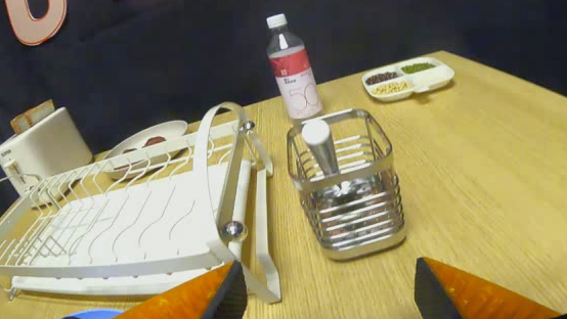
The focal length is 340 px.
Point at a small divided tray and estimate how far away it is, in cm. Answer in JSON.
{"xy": [408, 79], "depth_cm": 55.1}
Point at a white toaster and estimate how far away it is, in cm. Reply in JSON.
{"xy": [41, 148], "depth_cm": 46.2}
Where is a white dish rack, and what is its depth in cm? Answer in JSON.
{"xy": [121, 220], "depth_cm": 36.9}
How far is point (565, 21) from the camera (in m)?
0.660
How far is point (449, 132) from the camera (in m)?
0.379
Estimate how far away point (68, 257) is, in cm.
30.0
